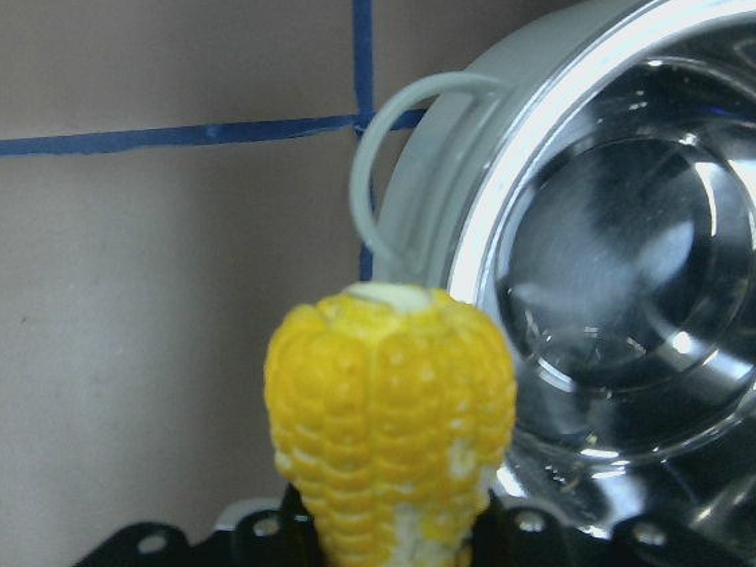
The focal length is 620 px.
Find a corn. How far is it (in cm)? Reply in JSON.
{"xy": [390, 378], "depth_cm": 11.0}
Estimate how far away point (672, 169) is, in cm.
31.0
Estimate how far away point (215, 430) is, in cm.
34.1
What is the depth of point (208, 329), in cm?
33.2
